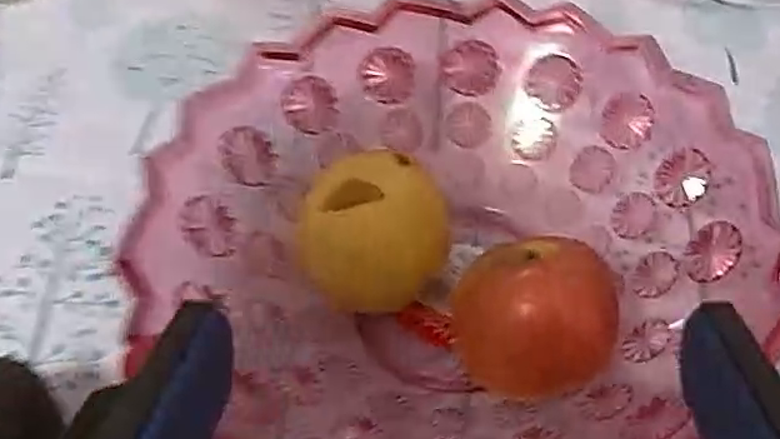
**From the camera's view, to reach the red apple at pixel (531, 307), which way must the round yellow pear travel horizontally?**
right

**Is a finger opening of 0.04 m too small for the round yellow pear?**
yep

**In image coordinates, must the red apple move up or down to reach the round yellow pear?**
up

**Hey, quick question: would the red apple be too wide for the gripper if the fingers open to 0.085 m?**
nope

